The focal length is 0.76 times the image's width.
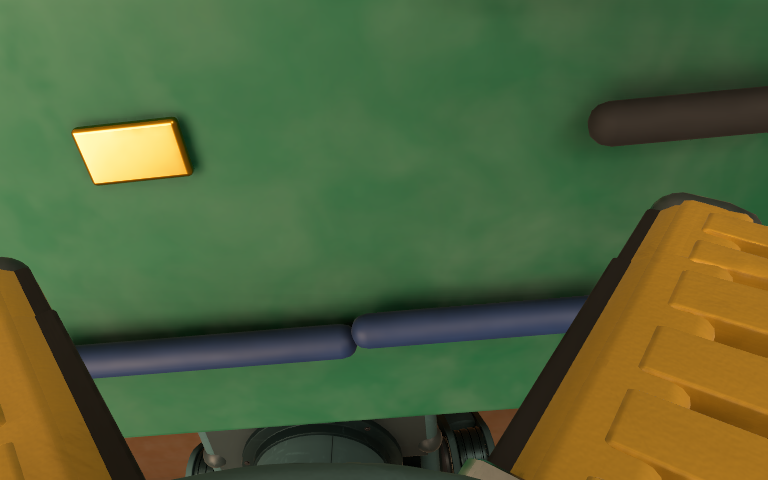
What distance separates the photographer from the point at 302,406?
12.28 inches

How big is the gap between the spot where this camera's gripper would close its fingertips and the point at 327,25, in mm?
119

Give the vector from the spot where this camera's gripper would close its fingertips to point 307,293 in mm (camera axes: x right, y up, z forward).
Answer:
(-27, -15, 151)

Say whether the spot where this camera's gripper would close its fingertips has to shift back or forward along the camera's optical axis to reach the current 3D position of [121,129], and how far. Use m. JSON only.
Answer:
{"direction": "forward", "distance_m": 0.099}

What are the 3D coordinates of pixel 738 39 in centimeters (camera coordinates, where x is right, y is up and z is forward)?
(12.4, 7.0, 20.7)

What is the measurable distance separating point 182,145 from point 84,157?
0.123 feet

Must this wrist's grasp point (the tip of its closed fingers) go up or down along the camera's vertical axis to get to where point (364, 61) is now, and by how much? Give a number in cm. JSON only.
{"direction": "up", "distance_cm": 7.3}

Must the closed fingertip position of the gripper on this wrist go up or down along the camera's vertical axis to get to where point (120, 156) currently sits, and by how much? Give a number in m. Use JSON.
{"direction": "up", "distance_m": 0.041}

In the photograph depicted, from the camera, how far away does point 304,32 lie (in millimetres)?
203

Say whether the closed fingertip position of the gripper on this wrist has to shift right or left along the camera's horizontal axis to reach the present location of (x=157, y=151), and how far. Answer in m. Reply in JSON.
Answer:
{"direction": "left", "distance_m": 0.077}

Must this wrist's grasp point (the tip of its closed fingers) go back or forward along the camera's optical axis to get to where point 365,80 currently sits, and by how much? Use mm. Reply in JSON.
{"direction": "forward", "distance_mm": 95}

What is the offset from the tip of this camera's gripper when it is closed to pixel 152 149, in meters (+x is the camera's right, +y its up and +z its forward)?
(-0.079, 0.044, 0.104)

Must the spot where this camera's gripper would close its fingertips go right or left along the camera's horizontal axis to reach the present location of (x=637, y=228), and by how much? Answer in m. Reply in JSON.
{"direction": "right", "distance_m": 0.051}

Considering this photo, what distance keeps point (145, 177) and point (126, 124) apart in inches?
0.85

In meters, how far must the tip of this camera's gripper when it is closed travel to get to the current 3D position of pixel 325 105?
0.117

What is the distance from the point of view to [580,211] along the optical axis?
246 mm

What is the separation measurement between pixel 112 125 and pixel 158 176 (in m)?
0.024

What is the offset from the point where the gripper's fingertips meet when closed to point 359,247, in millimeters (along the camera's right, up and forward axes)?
(-3, 7, 137)

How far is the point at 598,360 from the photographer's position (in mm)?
74

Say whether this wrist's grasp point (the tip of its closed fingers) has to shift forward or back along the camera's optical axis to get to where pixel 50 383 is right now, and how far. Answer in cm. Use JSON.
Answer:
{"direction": "back", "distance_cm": 3.7}
